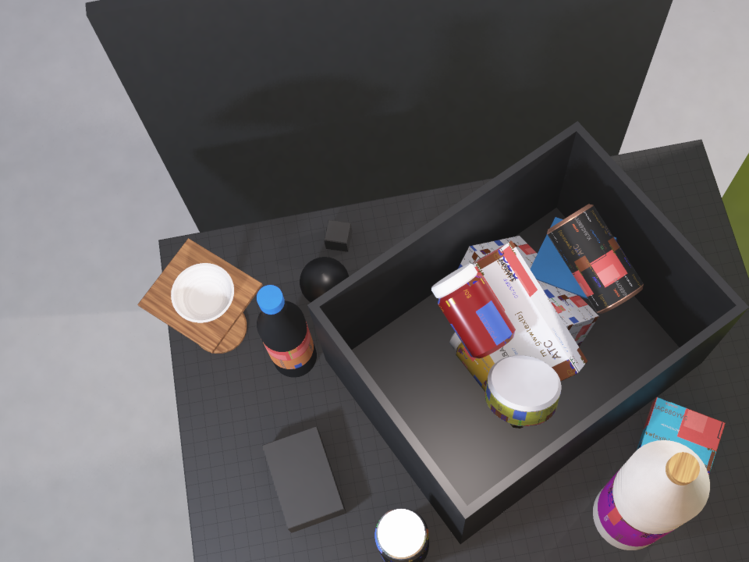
camera to the bottle @ 651,495 distance pls
About 3.4 feet

What distance separates the box @ 303,479 from the camera?
About 4.2 feet

How much distance lies between the bottle @ 651,495 and the jar @ 473,311, point to point?
About 0.9 feet

What is the distance between the ball @ 321,277 and the box @ 303,479, measured point to point?
About 0.9 feet

Identify the one closer to the camera: the jar @ 473,311 or the ball @ 321,277.
The jar

